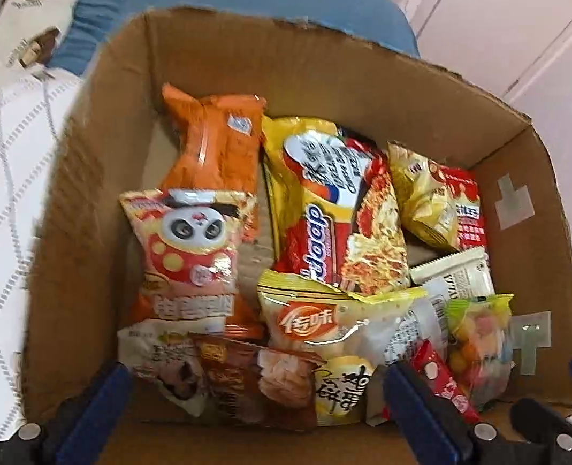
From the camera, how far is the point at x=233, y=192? 19.5 centimetres
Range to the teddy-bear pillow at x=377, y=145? There isn't a teddy-bear pillow in this view.
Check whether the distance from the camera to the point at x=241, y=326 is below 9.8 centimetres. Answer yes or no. no
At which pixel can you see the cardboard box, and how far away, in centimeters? x=82, y=204, 13.2 centimetres
